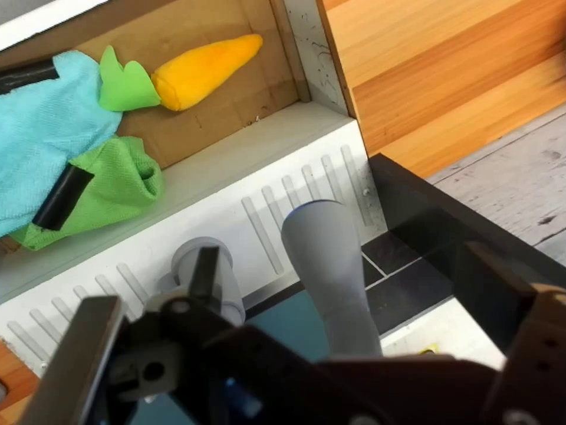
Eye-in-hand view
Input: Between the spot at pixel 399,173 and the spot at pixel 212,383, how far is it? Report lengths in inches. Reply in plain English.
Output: Approximately 10.9 inches.
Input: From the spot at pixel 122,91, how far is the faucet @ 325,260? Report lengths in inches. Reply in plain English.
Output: It comes to 9.0 inches.
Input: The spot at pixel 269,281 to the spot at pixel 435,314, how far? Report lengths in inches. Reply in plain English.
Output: Around 5.6 inches, point to point.
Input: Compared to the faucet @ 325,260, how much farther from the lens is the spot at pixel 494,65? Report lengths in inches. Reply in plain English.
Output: Around 6.7 inches deeper.
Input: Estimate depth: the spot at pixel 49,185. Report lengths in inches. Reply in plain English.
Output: Estimated at 12.0 inches.
